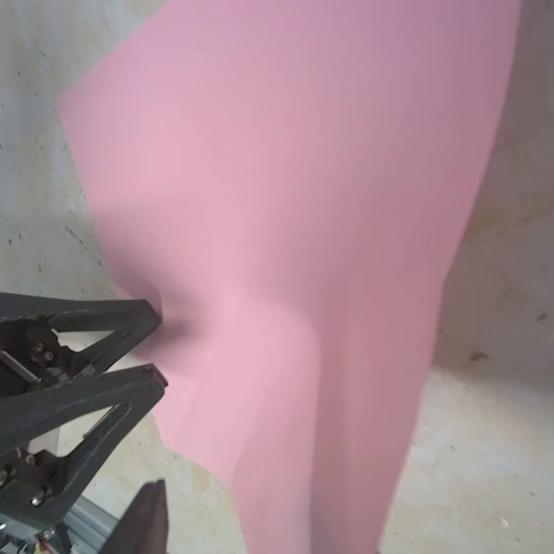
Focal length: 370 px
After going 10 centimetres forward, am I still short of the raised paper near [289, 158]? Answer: no
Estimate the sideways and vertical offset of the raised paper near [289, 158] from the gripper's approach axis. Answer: right 1.5 centimetres, up 6.7 centimetres
